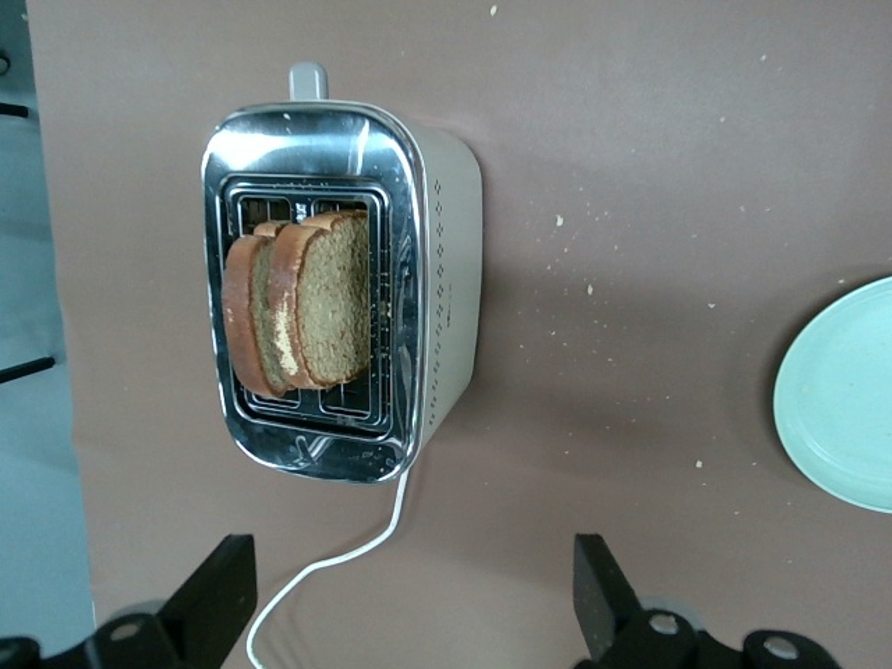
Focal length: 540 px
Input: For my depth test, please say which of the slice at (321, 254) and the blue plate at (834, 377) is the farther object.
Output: The blue plate.
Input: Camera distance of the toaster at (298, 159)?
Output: 31.9 cm.
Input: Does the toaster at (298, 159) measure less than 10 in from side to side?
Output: Yes.
